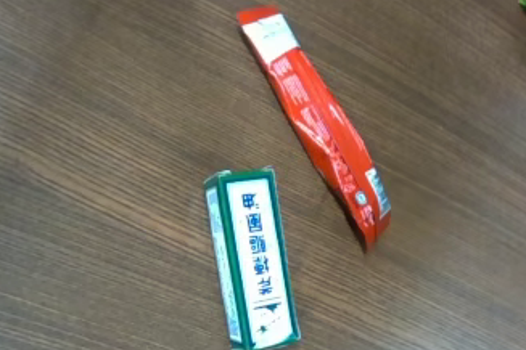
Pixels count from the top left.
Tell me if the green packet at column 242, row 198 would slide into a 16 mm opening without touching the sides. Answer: Nope
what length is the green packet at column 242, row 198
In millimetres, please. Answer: Approx. 93 mm
